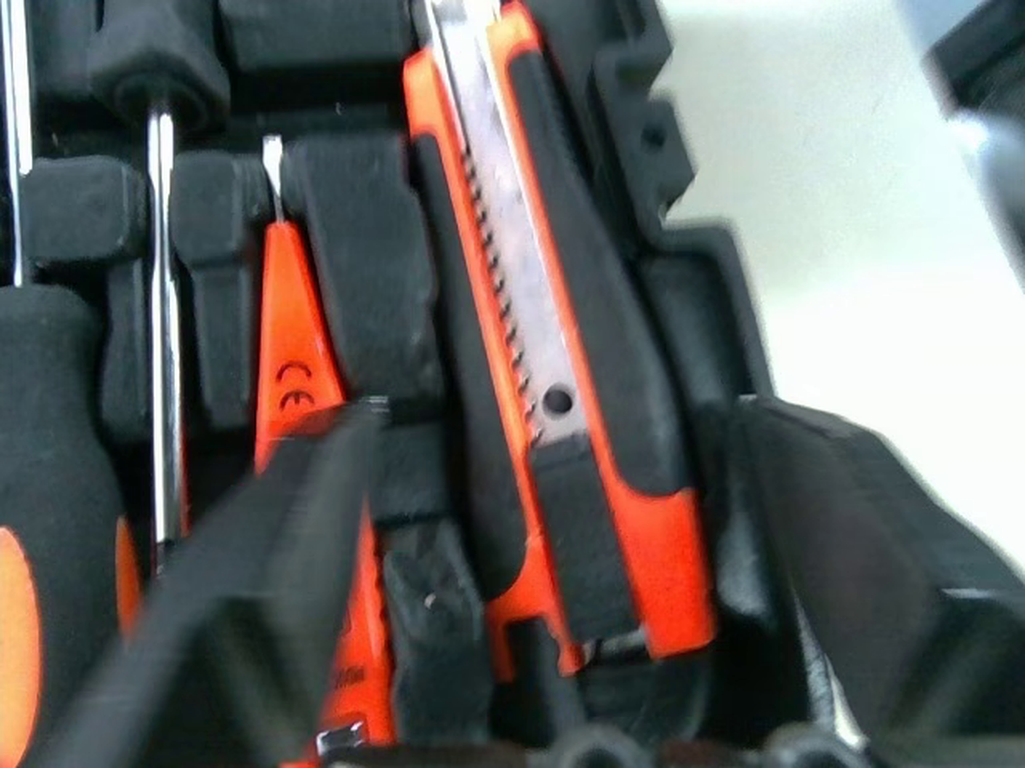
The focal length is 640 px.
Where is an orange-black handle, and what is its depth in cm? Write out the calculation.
Location: (69, 572)
Edge pixels: (69, 292), (69, 701)
Apparent size = 701 - 292 = 409 px
Actual size ~ 6.1 cm
Distance = focal length * actual size / apparent size = 640 * 6.1 / 409 = 9.5 cm
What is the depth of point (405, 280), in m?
0.108
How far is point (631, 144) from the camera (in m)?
0.116
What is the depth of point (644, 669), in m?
0.099
